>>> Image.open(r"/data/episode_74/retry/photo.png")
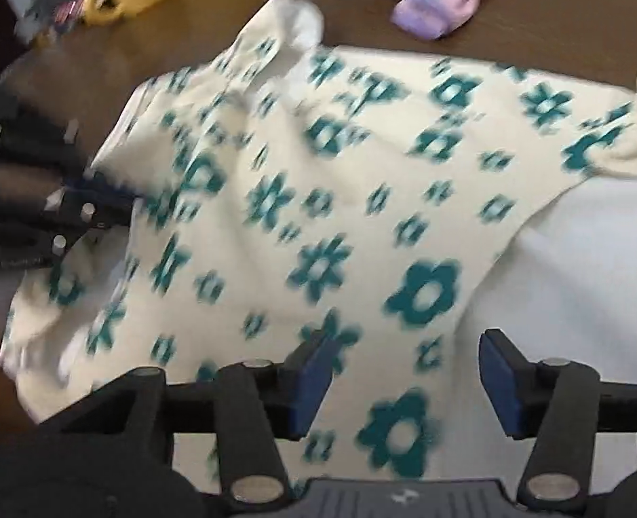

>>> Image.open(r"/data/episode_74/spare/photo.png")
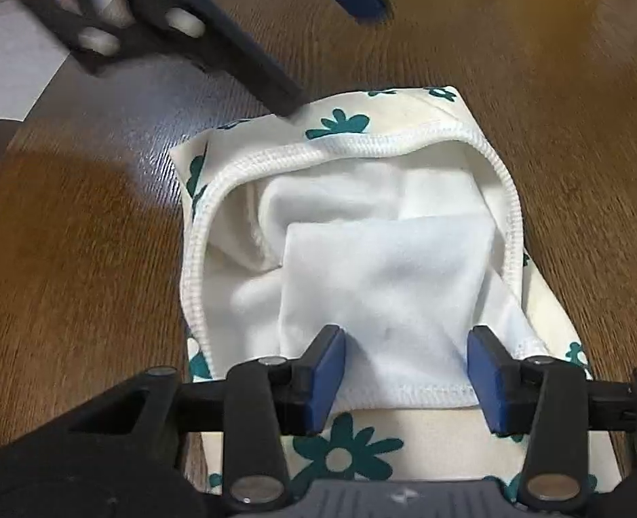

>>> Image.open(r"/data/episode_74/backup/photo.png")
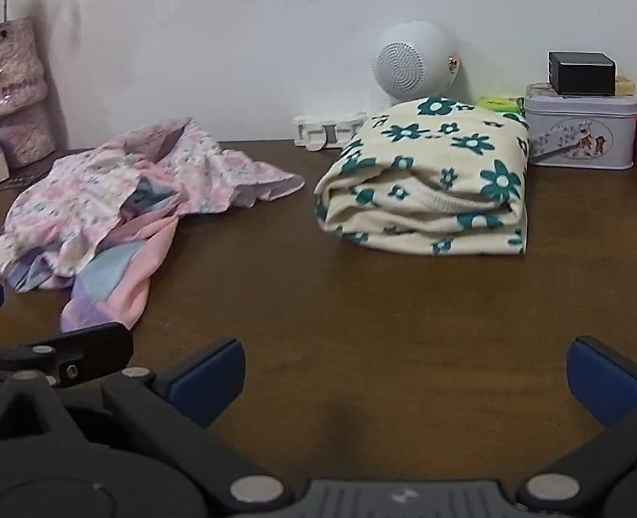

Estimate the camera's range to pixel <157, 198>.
16.0 in
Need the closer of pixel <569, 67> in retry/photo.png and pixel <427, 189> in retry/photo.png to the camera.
pixel <427, 189> in retry/photo.png
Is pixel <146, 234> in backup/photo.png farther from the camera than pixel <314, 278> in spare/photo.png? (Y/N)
Y
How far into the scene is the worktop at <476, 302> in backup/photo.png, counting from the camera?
10.8 in
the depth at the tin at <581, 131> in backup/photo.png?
15.3 in
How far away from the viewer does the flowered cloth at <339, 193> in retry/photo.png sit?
9.8 in
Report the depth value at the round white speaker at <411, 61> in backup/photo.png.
16.8 in
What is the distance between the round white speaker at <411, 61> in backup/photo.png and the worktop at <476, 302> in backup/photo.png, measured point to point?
10.0 in
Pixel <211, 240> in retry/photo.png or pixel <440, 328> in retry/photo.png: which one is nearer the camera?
pixel <440, 328> in retry/photo.png
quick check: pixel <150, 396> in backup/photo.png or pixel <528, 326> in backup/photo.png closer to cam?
pixel <150, 396> in backup/photo.png
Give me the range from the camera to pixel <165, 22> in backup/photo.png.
23.9 in
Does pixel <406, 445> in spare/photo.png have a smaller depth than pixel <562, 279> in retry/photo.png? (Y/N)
Y
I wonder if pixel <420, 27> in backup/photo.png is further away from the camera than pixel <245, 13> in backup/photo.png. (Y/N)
N
